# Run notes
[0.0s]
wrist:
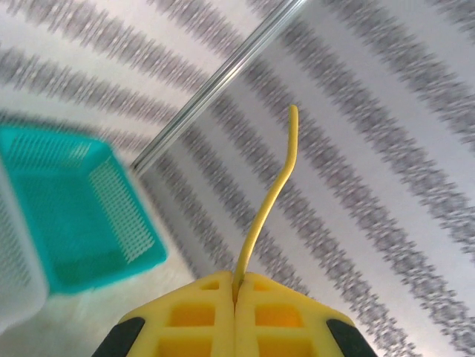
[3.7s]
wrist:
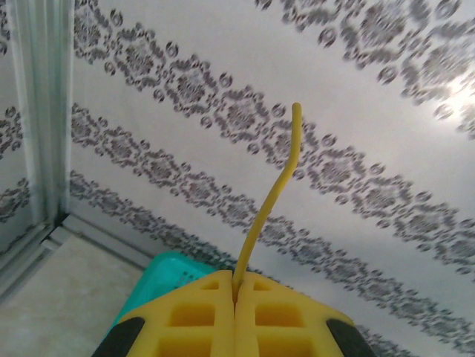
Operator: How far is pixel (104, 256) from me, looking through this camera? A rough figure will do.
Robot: approx. 0.50 meters
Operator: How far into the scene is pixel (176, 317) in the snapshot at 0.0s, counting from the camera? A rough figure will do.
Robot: approx. 0.07 meters
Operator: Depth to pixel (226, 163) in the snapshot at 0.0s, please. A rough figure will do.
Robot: approx. 0.84 meters
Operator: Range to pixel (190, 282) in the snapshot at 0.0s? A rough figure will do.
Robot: approx. 0.80 meters
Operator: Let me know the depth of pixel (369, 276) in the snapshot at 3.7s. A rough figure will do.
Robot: approx. 0.41 meters
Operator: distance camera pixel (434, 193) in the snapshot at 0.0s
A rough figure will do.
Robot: approx. 0.61 meters
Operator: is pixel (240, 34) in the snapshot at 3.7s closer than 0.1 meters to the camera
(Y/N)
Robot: N
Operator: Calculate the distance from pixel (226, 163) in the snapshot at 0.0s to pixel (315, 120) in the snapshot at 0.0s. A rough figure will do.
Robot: approx. 0.27 meters
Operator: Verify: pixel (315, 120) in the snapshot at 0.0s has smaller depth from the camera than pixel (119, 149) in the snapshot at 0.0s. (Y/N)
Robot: Y
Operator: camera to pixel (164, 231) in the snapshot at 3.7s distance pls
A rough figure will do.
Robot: approx. 0.49 meters
